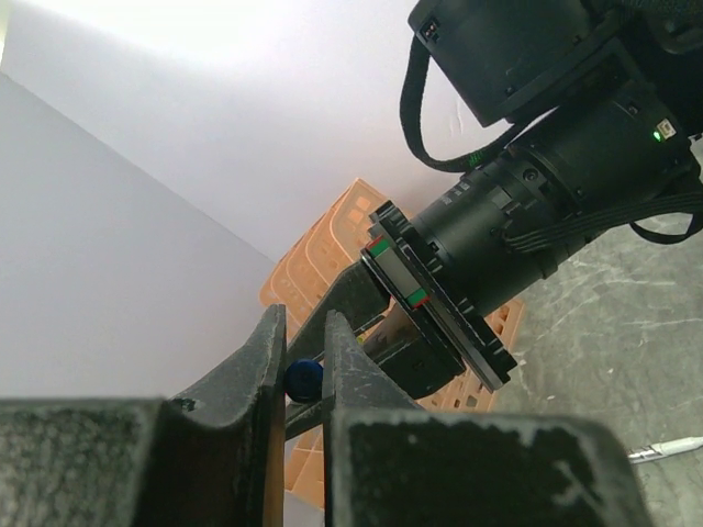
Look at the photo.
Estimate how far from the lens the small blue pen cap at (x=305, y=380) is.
Approximately 12.3 centimeters.
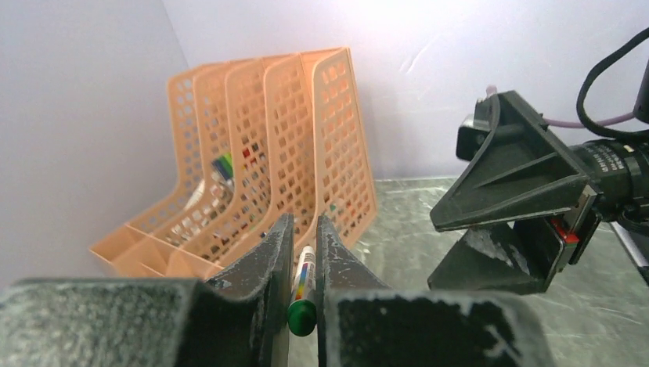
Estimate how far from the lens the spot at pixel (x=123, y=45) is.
Approximately 58.6 centimeters.
